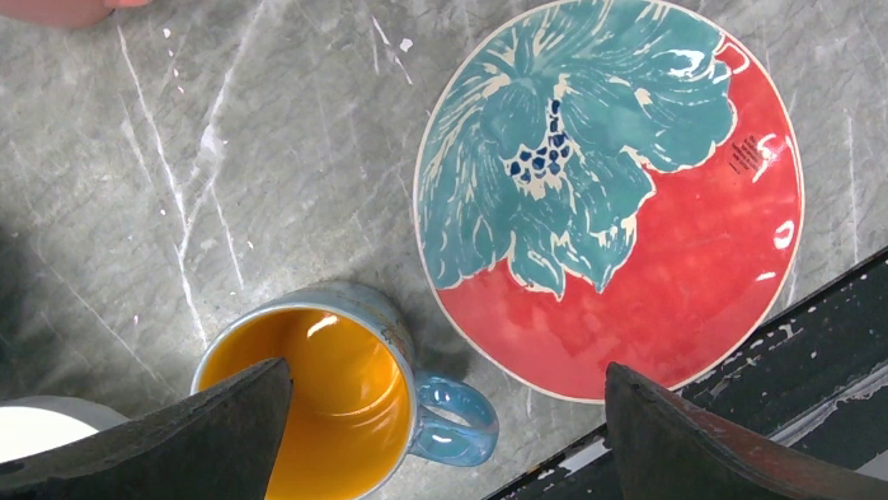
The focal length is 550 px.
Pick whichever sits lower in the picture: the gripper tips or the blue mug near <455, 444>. The blue mug near <455, 444>.
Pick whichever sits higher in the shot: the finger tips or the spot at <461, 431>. The finger tips.
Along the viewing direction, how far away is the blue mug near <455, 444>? 234 millimetres.
